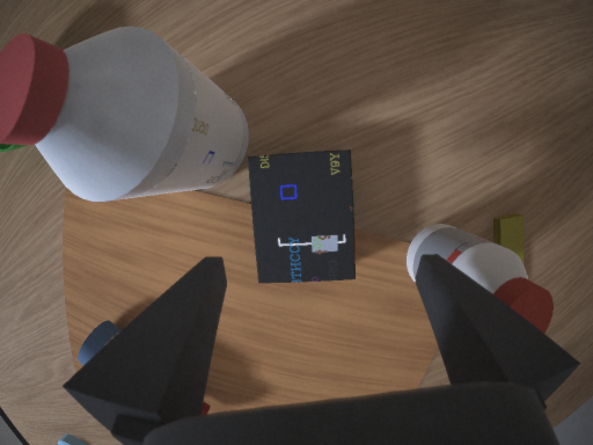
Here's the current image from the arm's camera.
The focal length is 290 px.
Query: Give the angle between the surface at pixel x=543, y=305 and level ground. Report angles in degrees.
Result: 0 degrees
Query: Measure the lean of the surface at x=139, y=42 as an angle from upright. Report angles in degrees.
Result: 37 degrees
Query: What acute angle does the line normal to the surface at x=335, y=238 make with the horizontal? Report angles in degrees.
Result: 90 degrees
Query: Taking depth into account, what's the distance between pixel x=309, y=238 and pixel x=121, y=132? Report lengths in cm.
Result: 10.9 cm
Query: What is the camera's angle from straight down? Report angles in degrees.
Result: 10 degrees
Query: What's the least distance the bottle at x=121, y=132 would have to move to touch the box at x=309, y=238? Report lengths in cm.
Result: 1.0 cm
